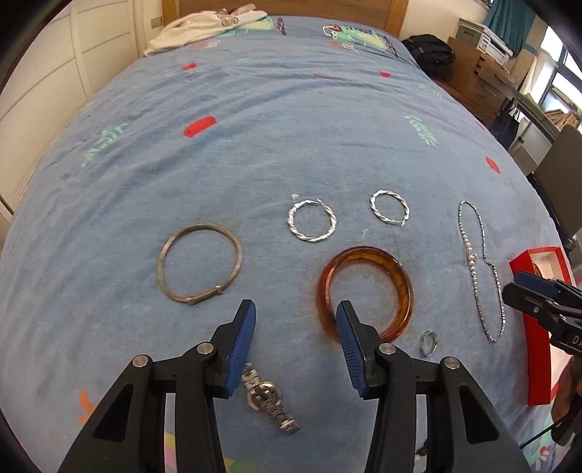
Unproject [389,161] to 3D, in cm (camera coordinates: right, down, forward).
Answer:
(11.0, -10.1, 23.3)

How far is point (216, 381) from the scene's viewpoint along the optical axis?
2.53 inches

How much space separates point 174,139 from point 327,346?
0.276 m

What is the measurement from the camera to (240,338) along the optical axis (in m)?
0.093

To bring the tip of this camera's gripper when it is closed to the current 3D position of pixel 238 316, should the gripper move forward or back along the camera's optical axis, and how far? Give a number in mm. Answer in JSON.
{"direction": "back", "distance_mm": 26}

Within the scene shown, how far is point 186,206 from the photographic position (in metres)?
0.180

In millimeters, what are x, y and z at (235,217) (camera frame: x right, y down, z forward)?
(-50, -26, 179)

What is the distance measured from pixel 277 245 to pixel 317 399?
0.116 meters

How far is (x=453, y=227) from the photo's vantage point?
19.7 cm

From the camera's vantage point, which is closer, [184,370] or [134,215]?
[184,370]

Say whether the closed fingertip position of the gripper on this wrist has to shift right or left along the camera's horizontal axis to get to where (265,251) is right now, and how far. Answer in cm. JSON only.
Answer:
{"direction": "left", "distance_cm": 2.2}

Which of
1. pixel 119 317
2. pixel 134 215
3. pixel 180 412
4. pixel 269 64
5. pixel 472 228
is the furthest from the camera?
pixel 269 64

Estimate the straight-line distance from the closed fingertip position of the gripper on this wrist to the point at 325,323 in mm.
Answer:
31

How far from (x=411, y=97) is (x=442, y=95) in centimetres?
30.5

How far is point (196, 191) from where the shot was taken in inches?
7.41

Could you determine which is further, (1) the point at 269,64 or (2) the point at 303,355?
(1) the point at 269,64

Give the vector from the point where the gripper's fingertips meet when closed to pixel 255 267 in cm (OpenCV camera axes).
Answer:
(-2.9, -2.0, 3.1)

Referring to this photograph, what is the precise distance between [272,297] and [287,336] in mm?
28

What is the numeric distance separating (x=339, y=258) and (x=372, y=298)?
0.039m

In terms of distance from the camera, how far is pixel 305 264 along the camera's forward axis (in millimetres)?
165

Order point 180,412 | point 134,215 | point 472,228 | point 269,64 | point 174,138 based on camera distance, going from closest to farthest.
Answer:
point 180,412 < point 134,215 < point 472,228 < point 174,138 < point 269,64

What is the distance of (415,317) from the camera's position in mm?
151

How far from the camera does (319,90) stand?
319mm

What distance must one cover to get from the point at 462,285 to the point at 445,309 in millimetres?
36

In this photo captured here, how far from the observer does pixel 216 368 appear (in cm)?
7.0

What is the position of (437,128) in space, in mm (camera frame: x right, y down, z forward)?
(280, -237, 331)

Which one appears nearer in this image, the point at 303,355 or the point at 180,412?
the point at 180,412
